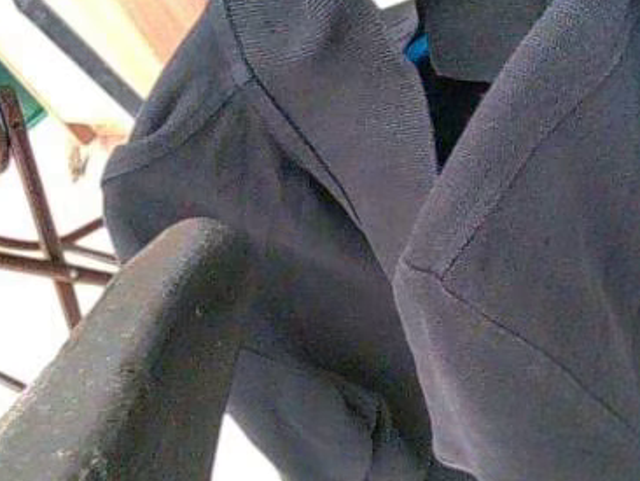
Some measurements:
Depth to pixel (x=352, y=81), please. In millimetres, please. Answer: About 223 mm.
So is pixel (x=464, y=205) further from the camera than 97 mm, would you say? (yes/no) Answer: Yes.
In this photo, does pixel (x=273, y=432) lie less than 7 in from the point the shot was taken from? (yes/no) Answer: No.
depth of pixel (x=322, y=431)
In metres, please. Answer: About 0.400 m.
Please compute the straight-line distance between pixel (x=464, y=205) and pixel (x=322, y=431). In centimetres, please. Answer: About 28.0 cm.
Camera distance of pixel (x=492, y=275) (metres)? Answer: About 0.155 m.
